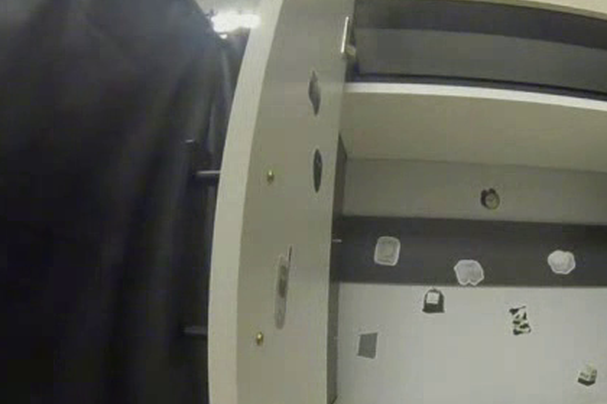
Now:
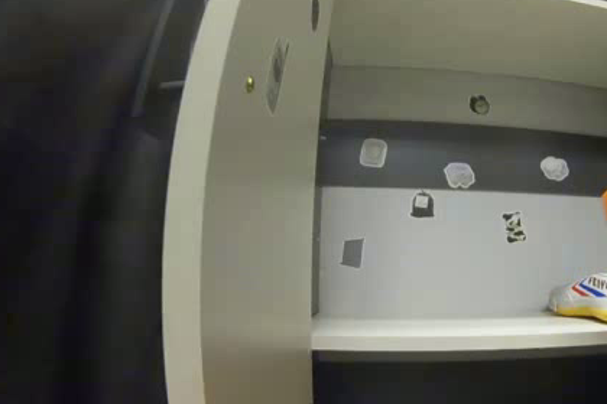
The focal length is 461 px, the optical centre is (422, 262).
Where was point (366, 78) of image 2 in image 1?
[379, 172]
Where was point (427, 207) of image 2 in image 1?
[437, 303]
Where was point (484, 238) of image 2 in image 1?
[492, 332]
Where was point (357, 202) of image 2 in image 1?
[371, 298]
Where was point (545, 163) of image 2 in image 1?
[552, 257]
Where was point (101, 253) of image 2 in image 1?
[132, 328]
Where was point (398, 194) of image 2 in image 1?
[410, 290]
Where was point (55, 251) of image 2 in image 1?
[90, 335]
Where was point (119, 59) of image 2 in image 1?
[138, 140]
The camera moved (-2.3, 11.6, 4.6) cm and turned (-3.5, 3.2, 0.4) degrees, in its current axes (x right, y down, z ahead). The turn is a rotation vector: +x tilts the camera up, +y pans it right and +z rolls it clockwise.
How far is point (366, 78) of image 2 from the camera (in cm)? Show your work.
Match in image 1: (379, 172)
Lens distortion: too large to triangulate
Depth by eye ≈ 65.5 cm
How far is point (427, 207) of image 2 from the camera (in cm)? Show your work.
Match in image 1: (437, 303)
Lens distortion: too large to triangulate
Depth by eye ≈ 67.7 cm
